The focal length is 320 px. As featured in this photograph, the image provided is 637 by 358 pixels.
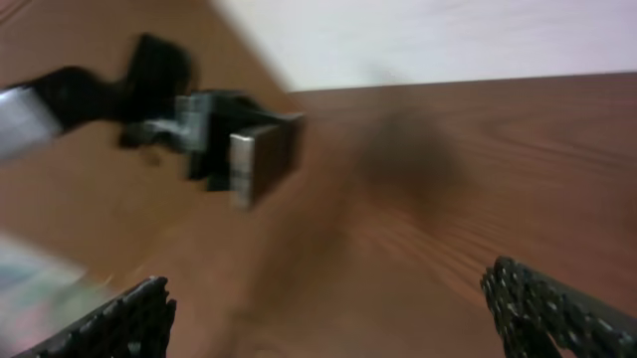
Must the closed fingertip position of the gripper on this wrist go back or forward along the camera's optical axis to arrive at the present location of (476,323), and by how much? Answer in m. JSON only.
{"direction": "forward", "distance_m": 0.229}

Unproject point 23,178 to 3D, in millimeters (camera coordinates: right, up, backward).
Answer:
(-704, -3, -771)

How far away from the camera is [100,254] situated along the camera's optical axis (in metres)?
0.89

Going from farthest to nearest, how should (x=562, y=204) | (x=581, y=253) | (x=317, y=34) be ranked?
(x=317, y=34)
(x=562, y=204)
(x=581, y=253)

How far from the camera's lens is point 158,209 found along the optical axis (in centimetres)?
94.0

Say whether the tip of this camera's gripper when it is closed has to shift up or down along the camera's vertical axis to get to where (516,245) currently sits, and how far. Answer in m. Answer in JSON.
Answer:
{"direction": "down", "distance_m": 0.039}

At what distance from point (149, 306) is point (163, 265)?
85.8 cm

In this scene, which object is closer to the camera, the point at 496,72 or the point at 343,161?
the point at 496,72

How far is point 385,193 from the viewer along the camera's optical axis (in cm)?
52.1

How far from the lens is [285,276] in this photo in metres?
0.54

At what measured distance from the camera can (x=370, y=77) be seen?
75.2cm

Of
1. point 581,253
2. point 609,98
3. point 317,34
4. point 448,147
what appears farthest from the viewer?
point 317,34

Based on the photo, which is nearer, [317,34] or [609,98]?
[609,98]

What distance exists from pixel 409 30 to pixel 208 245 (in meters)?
0.63

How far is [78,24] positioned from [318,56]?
579 millimetres

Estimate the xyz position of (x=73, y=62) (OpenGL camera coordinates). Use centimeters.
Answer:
(-58.6, 27.9, -77.3)

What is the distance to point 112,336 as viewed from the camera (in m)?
0.08

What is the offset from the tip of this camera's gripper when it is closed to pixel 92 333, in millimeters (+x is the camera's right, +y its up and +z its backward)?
(-50, 0, 24)

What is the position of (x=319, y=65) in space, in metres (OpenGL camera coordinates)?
(0.012, 0.297, -0.855)

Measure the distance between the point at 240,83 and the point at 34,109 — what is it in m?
0.72

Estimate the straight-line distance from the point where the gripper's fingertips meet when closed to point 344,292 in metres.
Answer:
0.37

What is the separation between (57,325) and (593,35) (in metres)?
1.28

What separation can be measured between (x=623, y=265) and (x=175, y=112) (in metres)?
0.47

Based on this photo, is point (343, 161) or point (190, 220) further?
point (190, 220)

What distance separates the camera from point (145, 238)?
94.0 centimetres

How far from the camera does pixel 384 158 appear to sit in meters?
0.58

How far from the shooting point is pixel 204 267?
719 mm
